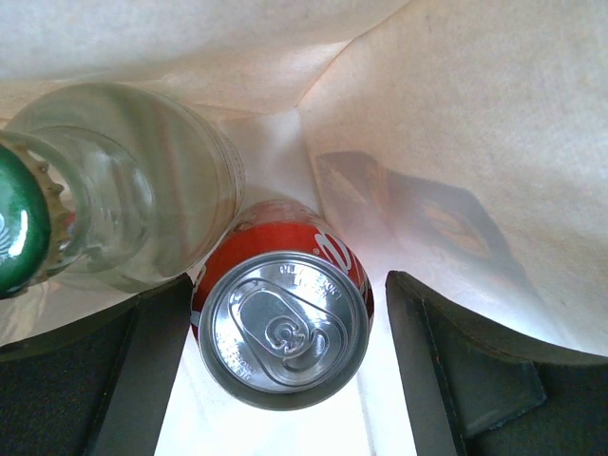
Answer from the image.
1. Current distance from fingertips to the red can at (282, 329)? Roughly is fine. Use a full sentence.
The red can at (282, 329) is located 4 centimetres from the end effector's fingertips.
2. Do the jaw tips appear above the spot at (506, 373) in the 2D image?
Yes.
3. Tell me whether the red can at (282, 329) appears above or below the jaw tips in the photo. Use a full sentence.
In the photo, the red can at (282, 329) is below the jaw tips.
